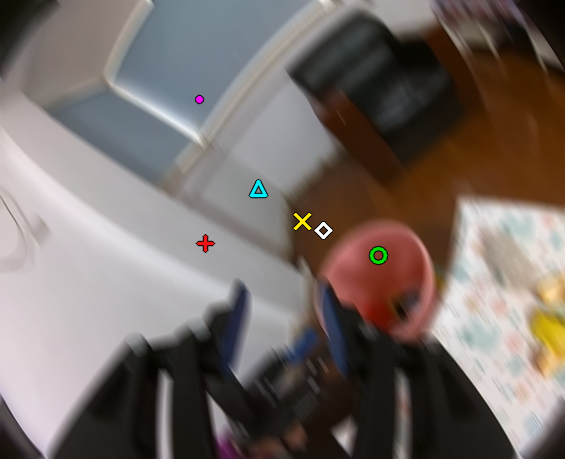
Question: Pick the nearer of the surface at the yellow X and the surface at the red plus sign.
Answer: The surface at the red plus sign.

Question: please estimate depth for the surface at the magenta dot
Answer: 4.7 feet.

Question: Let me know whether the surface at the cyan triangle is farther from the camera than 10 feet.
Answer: Nope.

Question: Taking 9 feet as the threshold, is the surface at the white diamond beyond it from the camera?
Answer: Nope.

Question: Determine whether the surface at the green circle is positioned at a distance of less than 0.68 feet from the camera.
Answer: Nope.

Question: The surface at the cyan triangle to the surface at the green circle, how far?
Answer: 5.0 feet.

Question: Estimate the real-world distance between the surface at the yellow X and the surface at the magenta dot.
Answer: 4.3 feet.

